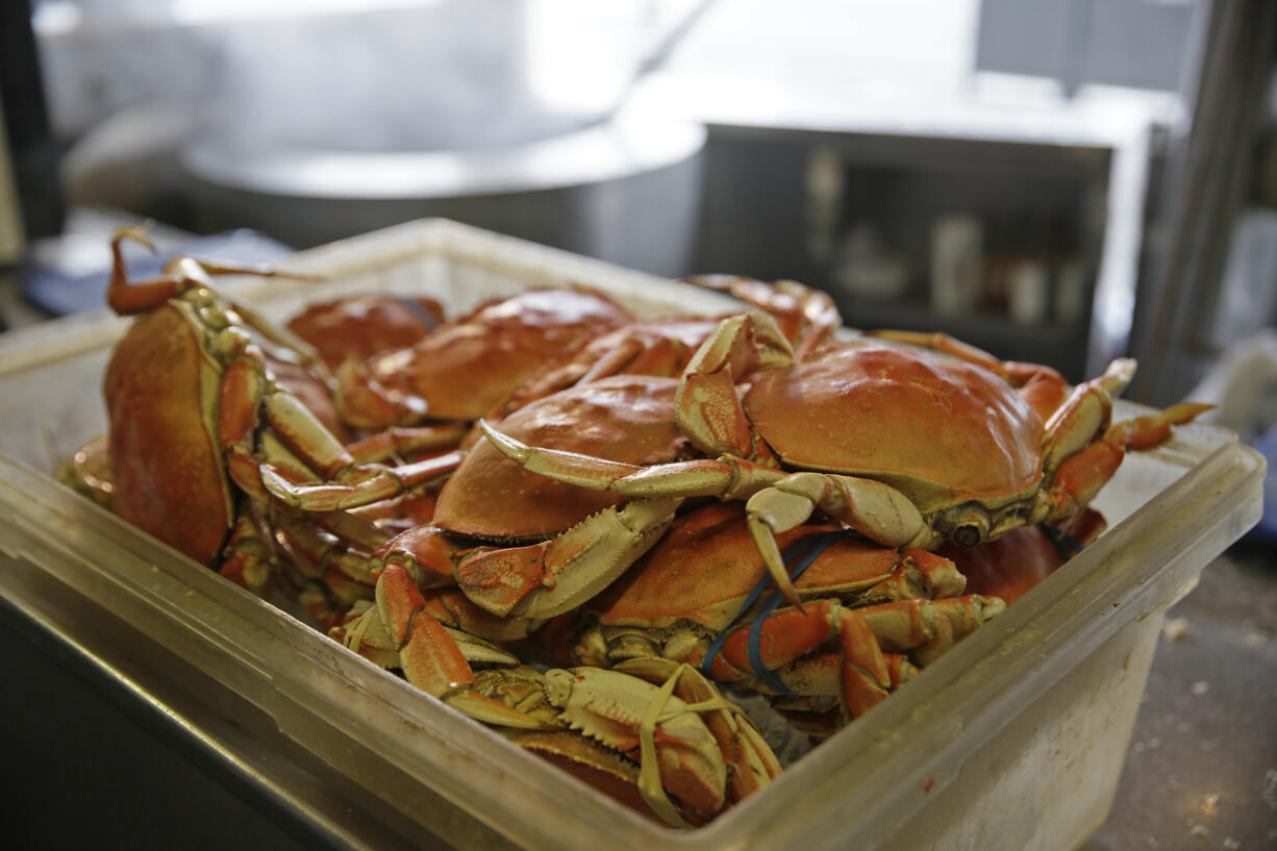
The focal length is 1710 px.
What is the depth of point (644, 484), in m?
0.84
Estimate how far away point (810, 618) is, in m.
0.84
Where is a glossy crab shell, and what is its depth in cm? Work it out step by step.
Pixel: (734, 570)
Endpoints: (583, 608), (942, 559)
Size in pixels = √((942 - 583)² + (608 - 559)²) = 362 px
Physical size ≈ 18.6 cm
Depth = focal length × physical size / size in pixels = 1710 × 18.6 / 362 = 87.9 cm
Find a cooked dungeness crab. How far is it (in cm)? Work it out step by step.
Pixel: (875, 443)
Endpoints: (486, 432), (1192, 417)
Size in pixels = √((1192 - 486)² + (432 - 417)²) = 706 px
Physical size ≈ 37.6 cm
Depth = focal length × physical size / size in pixels = 1710 × 37.6 / 706 = 91.1 cm
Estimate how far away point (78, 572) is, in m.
0.92
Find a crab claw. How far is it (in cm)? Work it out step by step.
Pixel: (645, 733)
Endpoints: (558, 669), (725, 798)
Size in pixels = √((725 - 558)² + (798 - 669)²) = 211 px
Physical size ≈ 10.3 cm
Depth = focal length × physical size / size in pixels = 1710 × 10.3 / 211 = 83.5 cm
